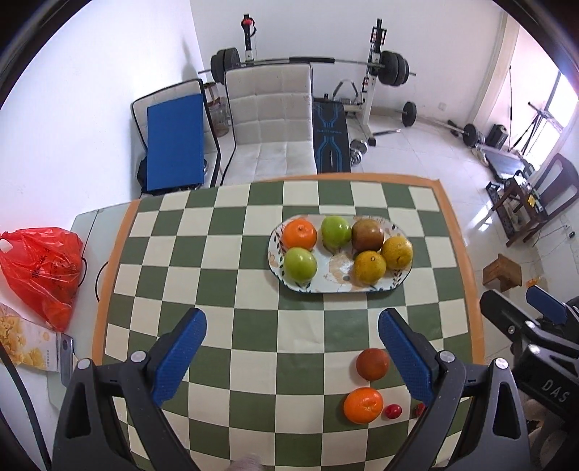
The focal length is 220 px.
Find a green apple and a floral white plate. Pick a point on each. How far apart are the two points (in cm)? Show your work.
Green apple: pixel (300, 265), depth ~ 35.3 cm
Floral white plate: pixel (332, 277), depth ~ 39.3 cm
Gap across the image ~ 6.5 cm
Depth gap = 39.3 - 35.3 = 4.0 cm
Total distance = sqrt(gap across the image**2 + depth gap**2) = sqrt(6.5**2 + 4.0**2) = 7.6 cm
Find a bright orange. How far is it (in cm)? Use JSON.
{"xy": [364, 403], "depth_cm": 25.8}
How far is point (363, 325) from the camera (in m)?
0.357
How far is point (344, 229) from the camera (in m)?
0.383
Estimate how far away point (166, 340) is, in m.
0.077
